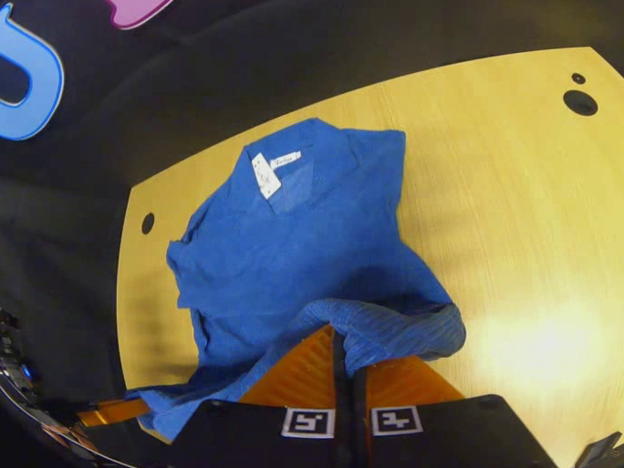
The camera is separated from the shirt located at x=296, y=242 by 15 inches.
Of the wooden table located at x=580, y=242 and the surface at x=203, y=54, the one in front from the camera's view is the wooden table located at x=580, y=242.
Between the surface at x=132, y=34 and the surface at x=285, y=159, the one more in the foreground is the surface at x=132, y=34.
